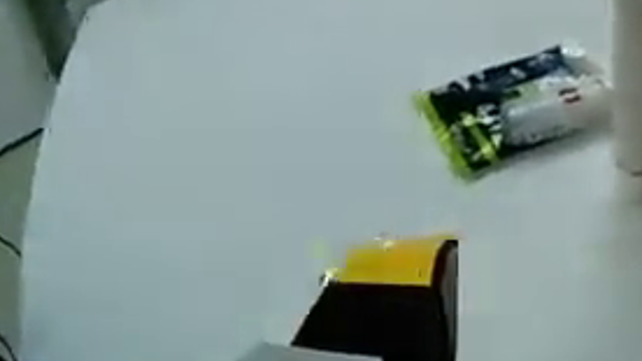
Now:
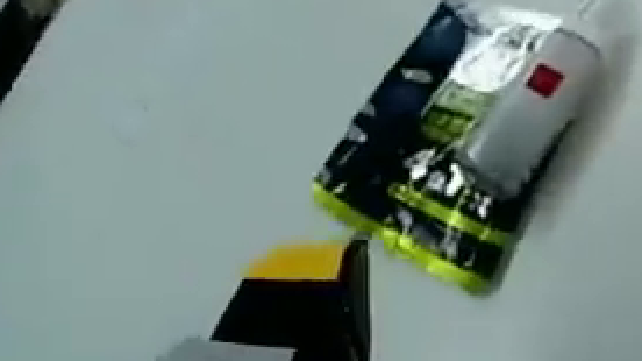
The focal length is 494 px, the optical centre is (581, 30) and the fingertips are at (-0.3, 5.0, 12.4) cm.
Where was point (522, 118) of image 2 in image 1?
[549, 110]
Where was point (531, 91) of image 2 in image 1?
[560, 98]
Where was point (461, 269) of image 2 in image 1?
[468, 165]
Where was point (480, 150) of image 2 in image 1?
[516, 113]
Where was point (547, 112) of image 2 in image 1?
[564, 115]
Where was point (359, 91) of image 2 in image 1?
[479, 63]
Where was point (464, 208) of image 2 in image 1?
[488, 136]
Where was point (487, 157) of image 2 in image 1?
[516, 117]
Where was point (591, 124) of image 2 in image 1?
[585, 136]
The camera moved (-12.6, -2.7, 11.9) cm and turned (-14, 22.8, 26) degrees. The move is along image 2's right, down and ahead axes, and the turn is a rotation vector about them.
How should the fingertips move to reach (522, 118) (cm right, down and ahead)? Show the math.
Same point in image 1: (549, 110)
Lens distortion: small
Corrected for the turn = (549, 110) rotated by (14, -22.8, -26) degrees = (359, 47)
Disparity in x = 359 − 522 = -163 px
Pixels from centre = 359 − 581 = -222 px
Depth = (focal length × move right − pixels from centre × move ahead) / disparity = (494 × (-12.6) − (-222) × 11.9) / (-163) = (-6224.4 − (-2641.8)) / (-163) = -3582.6 / (-163) = 22.0 cm
Right of the camera = (x − centre x) × depth / focal length = (522 − 581) × 22.0 / 494 = -2.6 cm
Down from the camera = (y − centre y) × depth / focal length = (118 − 30) × 22.0 / 494 = 3.9 cm
From the fingertips = (right, down, depth) − fingertips = (-2.6, 3.9, 22.0) − (-0.3, 5.0, 12.4) = (-2.3, -1.1, 9.6) cm
Between the fingers? no
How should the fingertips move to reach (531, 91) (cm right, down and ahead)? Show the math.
Same point in image 1: (560, 98)
Lens distortion: small
Corrected for the turn = (560, 98) rotated by (14, -22.8, -26) degrees = (363, 30)
Disparity in x = 363 − 531 = -168 px
Pixels from centre = 363 − 581 = -218 px
Depth = (focal length × move right − pixels from centre × move ahead) / disparity = (494 × (-12.6) − (-218) × 11.9) / (-168) = (-6224.4 − (-2594.2)) / (-168) = -3630.2 / (-168) = 21.6 cm
Right of the camera = (x − centre x) × depth / focal length = (531 − 581) × 21.6 / 494 = -2.2 cm
Down from the camera = (y − centre y) × depth / focal length = (91 − 30) × 21.6 / 494 = 2.7 cm
From the fingertips = (right, down, depth) − fingertips = (-2.2, 2.7, 21.6) − (-0.3, 5.0, 12.4) = (-1.9, -2.3, 9.2) cm
Between the fingers? no
